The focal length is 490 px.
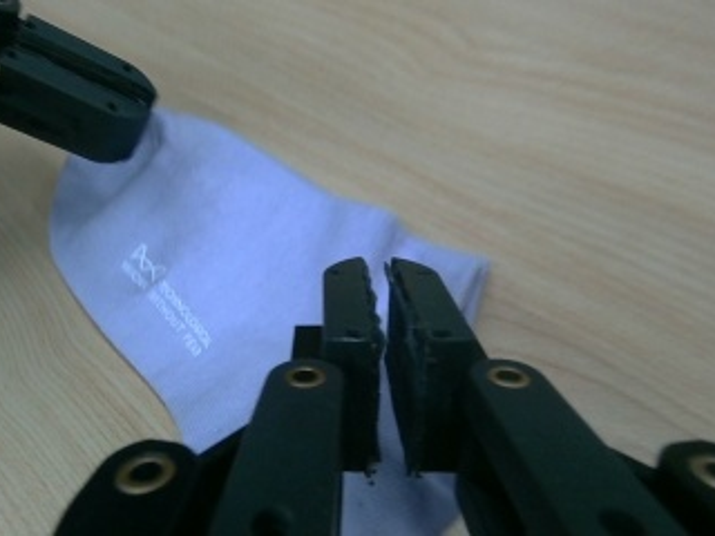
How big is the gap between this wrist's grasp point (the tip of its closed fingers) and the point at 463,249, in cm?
5.5

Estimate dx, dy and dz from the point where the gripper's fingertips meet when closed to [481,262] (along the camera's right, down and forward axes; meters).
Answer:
(0.034, -0.008, 0.038)

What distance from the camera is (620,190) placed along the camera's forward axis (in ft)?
0.535

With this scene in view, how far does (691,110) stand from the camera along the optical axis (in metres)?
0.179

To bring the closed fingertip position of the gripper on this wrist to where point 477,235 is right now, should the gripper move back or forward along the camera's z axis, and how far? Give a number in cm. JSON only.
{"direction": "forward", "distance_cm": 4.7}

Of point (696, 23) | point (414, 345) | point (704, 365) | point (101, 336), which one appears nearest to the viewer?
point (414, 345)

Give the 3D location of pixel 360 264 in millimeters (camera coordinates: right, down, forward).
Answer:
(1, -1, 106)

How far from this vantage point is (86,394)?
14.4 centimetres

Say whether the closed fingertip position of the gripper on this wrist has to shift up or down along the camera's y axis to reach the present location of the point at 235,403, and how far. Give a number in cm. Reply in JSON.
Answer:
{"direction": "down", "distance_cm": 2.9}

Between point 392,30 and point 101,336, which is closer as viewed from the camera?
point 101,336

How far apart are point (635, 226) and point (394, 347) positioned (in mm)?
106

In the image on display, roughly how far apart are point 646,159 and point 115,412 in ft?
0.622

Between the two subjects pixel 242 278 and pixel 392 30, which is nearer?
pixel 242 278

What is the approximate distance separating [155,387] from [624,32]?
22.7cm

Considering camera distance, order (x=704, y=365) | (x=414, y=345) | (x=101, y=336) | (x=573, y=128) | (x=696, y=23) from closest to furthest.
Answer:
(x=414, y=345) < (x=704, y=365) < (x=101, y=336) < (x=573, y=128) < (x=696, y=23)

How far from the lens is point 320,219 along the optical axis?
6.52 inches

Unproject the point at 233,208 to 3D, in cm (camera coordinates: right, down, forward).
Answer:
(-4.5, -2.1, 17.3)

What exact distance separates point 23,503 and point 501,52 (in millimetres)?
234

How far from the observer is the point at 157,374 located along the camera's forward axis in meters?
0.145

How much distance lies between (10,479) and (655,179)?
218 millimetres

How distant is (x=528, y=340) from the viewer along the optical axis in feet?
0.454

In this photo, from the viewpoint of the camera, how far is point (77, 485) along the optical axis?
5.08 inches

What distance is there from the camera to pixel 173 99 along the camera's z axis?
0.219m

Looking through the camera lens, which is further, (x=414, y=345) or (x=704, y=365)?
(x=704, y=365)

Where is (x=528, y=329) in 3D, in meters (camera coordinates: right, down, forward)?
(0.048, 0.017, 0.140)

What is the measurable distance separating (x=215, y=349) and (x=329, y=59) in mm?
145

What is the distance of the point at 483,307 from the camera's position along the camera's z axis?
146 millimetres
